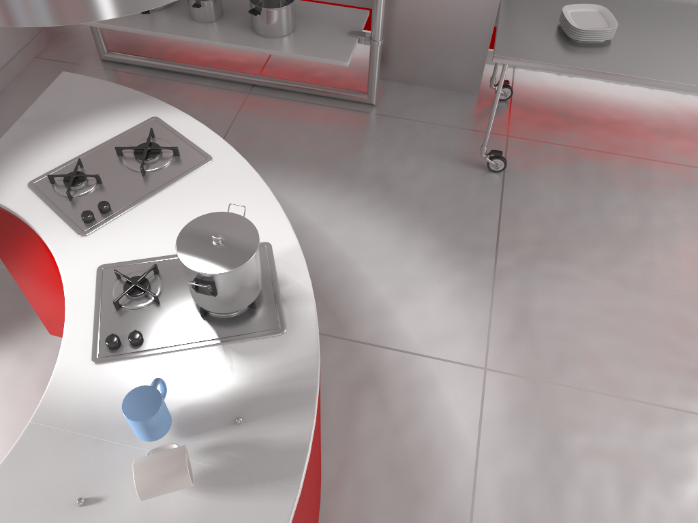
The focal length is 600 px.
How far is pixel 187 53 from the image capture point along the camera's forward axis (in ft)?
12.3

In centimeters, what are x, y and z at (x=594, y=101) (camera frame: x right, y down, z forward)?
(146, -95, 358)

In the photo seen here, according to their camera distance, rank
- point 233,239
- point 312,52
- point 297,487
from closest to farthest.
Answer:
point 297,487 < point 233,239 < point 312,52

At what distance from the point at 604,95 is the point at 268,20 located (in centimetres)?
203

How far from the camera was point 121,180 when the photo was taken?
5.82 ft

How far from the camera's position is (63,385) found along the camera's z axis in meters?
1.36

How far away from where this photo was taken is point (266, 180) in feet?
10.1

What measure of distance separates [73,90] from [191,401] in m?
1.28

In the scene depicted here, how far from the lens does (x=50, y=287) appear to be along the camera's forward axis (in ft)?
6.57

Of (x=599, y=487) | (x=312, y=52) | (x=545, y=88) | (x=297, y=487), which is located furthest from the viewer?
(x=545, y=88)

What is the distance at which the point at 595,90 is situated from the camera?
12.0ft

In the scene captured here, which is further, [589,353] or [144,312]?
[589,353]

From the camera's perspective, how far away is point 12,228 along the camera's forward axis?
5.90ft

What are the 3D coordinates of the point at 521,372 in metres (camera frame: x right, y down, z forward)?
(0.69, 0.45, 2.42)

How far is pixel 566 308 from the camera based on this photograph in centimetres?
262

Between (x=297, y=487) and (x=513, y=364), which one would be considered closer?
(x=297, y=487)

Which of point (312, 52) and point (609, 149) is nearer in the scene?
point (312, 52)

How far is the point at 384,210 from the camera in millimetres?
2959

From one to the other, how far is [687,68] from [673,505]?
1789 mm

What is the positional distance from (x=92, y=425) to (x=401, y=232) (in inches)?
71.9

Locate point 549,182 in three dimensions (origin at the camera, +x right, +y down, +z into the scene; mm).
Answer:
(1035, -411, 3126)

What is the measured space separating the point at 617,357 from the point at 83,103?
223 cm

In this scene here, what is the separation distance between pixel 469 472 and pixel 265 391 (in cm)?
110
